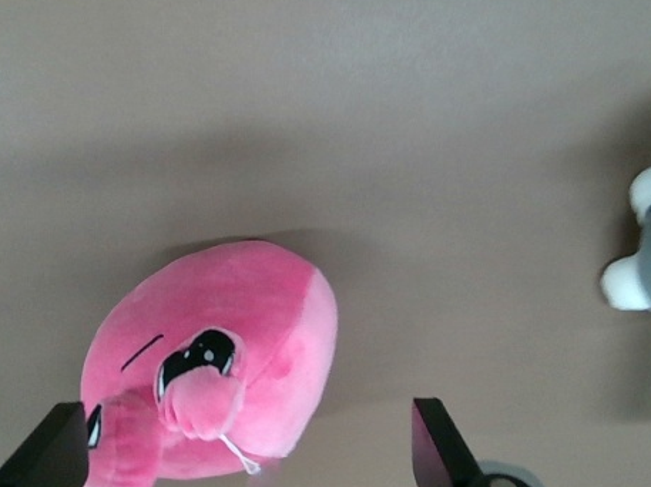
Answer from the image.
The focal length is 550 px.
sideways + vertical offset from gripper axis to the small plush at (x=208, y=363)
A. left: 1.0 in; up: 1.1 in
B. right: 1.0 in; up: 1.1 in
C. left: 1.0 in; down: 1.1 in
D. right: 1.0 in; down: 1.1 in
C
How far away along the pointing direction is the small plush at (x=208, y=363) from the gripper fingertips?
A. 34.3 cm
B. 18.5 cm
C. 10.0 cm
C
